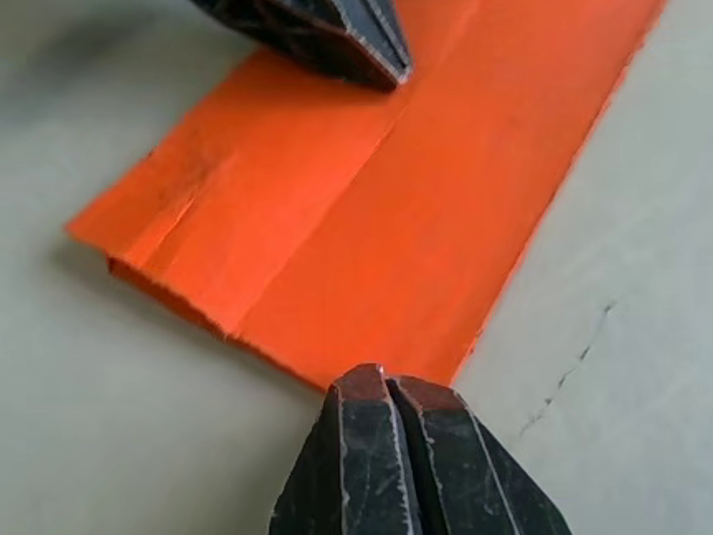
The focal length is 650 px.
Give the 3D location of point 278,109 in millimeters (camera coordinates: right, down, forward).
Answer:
(-18, -35, 147)

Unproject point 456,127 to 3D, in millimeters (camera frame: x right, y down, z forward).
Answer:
(22, -30, 144)

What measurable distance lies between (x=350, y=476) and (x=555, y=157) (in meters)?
0.096

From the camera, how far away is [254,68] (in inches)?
6.07

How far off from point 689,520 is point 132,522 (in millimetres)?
88

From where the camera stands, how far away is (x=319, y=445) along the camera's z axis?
73 mm

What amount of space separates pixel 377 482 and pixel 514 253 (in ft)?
0.235

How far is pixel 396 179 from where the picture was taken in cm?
13.7

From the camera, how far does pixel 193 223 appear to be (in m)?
0.128

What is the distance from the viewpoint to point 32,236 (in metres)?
0.129

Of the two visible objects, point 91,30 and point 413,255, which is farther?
point 91,30

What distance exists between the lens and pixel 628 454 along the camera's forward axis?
0.346ft

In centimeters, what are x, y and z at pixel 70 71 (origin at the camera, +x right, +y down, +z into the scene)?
(-6.7, -4.5, 15.2)

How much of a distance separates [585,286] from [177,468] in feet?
0.265

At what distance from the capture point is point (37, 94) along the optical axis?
14.8cm

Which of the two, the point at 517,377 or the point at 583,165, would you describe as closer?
the point at 517,377

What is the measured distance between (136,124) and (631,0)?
4.95 inches

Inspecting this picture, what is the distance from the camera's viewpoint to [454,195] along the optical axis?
134 mm

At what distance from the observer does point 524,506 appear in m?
0.065

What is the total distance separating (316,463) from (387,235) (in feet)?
0.213
